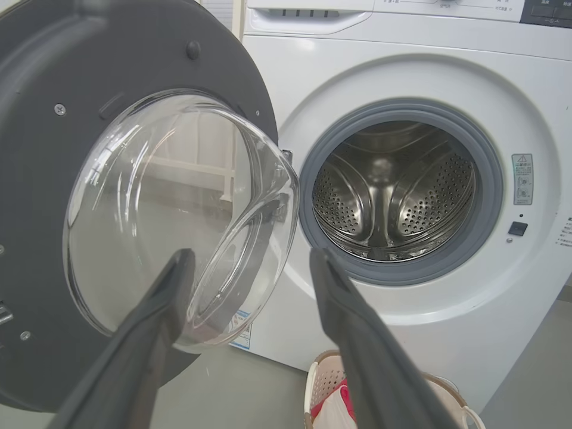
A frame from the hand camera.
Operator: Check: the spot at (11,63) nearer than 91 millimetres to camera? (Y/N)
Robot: N
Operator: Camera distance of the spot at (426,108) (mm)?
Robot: 485 millimetres
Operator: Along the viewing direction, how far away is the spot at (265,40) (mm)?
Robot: 496 millimetres
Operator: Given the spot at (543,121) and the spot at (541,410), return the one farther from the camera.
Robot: the spot at (541,410)
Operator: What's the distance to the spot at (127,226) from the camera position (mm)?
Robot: 239 millimetres
